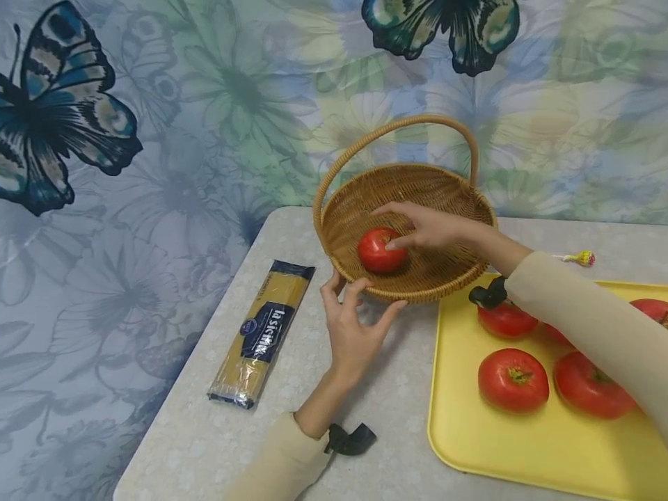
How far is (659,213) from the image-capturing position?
49.0cm

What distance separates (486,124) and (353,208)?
10.32 inches

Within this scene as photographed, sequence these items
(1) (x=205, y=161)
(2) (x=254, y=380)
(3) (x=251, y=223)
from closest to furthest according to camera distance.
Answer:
1. (2) (x=254, y=380)
2. (1) (x=205, y=161)
3. (3) (x=251, y=223)

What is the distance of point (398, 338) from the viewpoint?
1.660 feet

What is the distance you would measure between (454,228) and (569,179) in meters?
0.264

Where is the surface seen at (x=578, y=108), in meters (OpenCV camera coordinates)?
(0.316, -0.207, 0.396)

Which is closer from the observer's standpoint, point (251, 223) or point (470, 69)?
point (470, 69)

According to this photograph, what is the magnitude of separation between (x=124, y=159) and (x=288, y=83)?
234 millimetres

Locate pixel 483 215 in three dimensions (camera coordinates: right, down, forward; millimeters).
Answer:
(239, -63, 512)

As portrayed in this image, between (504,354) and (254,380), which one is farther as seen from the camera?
(254,380)

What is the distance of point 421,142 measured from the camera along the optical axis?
53.3 cm

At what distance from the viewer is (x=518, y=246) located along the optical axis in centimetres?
35.9

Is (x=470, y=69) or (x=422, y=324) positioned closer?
(x=470, y=69)

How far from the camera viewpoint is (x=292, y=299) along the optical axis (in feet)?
1.889

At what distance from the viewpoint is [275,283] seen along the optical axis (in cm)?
59.2

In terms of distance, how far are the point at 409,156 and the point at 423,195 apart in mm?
82

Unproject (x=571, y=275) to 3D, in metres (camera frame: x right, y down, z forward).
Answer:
(0.235, 0.028, 0.305)

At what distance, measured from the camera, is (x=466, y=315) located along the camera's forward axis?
1.634ft

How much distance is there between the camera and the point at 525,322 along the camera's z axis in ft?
1.381

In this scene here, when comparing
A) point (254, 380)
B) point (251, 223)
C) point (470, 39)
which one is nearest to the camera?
point (470, 39)

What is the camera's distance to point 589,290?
29.1 centimetres

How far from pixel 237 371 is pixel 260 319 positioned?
0.088 meters

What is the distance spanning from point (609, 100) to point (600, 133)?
5.1cm
